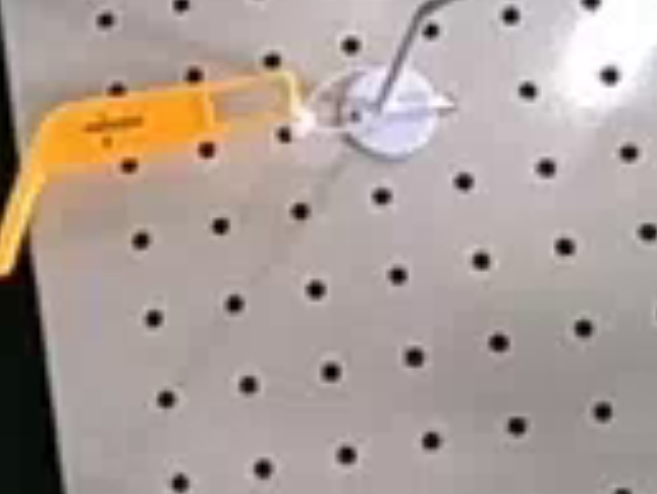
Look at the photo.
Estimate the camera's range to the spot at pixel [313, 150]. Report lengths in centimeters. Roughly 40.4 cm
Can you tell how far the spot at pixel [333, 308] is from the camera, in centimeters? Roughly 39.0 cm
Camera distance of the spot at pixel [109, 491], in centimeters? Roughly 37.1 cm
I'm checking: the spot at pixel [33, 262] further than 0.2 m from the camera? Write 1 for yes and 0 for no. 1
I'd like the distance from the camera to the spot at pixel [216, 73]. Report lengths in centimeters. Roughly 40.9 cm
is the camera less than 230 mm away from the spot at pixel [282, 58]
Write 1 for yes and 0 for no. 0
